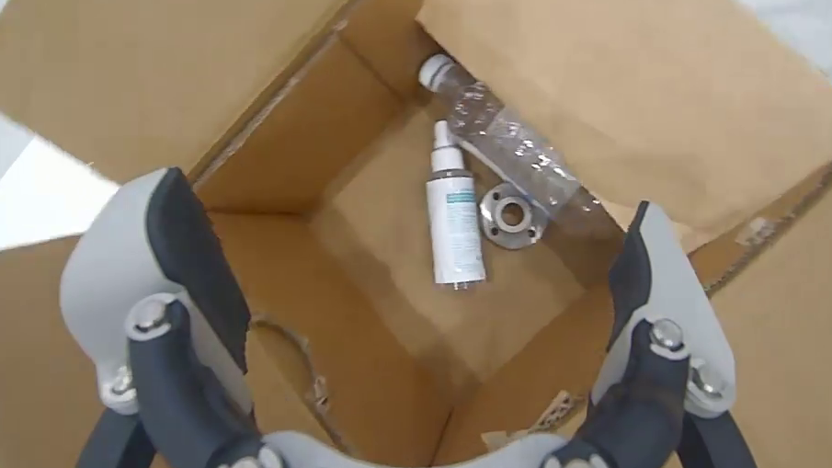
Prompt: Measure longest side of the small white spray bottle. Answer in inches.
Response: 5.3 inches.

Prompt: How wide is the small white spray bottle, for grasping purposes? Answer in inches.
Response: 1.6 inches.

